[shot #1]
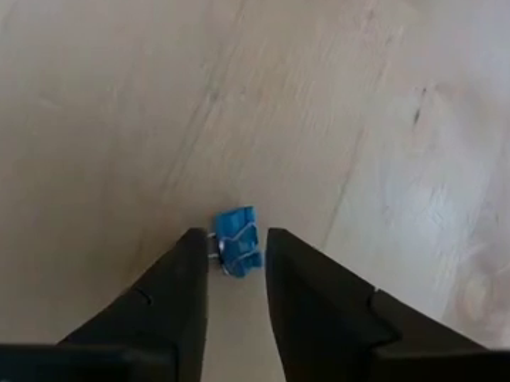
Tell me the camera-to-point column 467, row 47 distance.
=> 149 mm
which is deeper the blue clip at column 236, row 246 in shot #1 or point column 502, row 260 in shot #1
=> Point column 502, row 260 in shot #1
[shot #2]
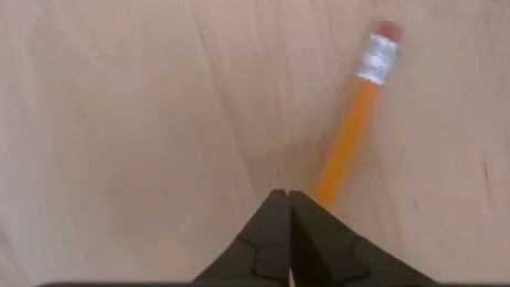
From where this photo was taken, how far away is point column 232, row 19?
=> 119 mm
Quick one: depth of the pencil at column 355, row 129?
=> 127 mm
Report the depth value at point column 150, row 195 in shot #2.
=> 129 mm
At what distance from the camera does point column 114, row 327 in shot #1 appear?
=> 59 mm
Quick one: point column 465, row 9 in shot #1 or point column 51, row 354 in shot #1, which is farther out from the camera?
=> Point column 465, row 9 in shot #1
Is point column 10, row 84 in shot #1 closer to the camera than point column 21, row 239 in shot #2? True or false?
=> True
